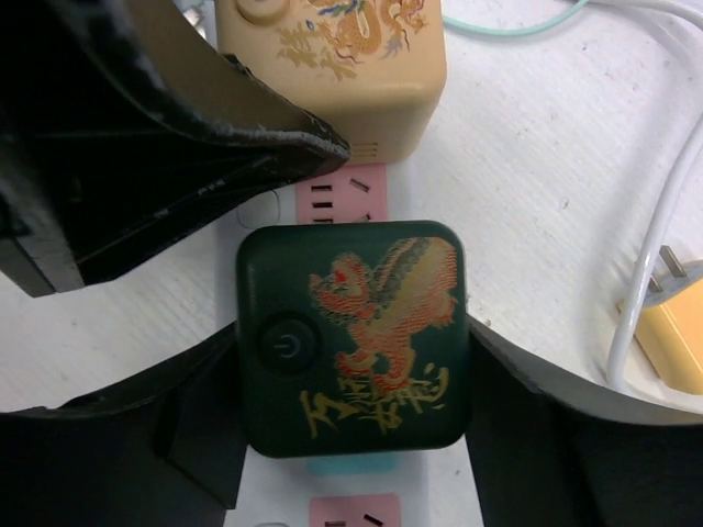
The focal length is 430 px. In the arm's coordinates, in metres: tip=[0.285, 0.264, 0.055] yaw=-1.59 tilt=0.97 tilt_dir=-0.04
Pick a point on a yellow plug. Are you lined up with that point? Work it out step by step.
Yellow plug: pixel (670, 326)
Spot straight below the gripper: (356, 322)
Error right in the image ≈ 0.128 m
Error up in the image ≈ -0.003 m
Image right, in the arm's axes = (cos(yaw), sin(yaw)) = (cos(-1.59), sin(-1.59)) = (-0.019, -1.000)
Image up, in the arm's axes = (-sin(yaw), cos(yaw)) = (1.000, -0.019)
Move = error right × image right + error up × image up = 0.128 × (-0.019, -1.000) + (-0.003) × (1.000, -0.019) = (-0.005, -0.128) m
Goal = tip + move = (0.285, 0.264) + (-0.005, -0.128) = (0.280, 0.136) m
Distance to move = √((-0.005)² + (-0.128)²) = 0.128 m
Lined up (within 0.02 m)? 0.128 ≥ 0.02, so no
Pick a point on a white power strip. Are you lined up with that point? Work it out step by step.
White power strip: pixel (301, 502)
Spot straight below the gripper: (356, 322)
Error right in the image ≈ -0.022 m
Error up in the image ≈ -0.079 m
Image right, in the arm's axes = (cos(yaw), sin(yaw)) = (cos(-1.59), sin(-1.59)) = (-0.019, -1.000)
Image up, in the arm's axes = (-sin(yaw), cos(yaw)) = (1.000, -0.019)
Move = error right × image right + error up × image up = -0.022 × (-0.019, -1.000) + (-0.079) × (1.000, -0.019) = (-0.079, 0.024) m
Goal = tip + move = (0.285, 0.264) + (-0.079, 0.024) = (0.206, 0.288) m
Distance to move = √((-0.079)² + 0.024²) = 0.083 m
Lined up (within 0.02 m)? 0.083 ≥ 0.02, so no
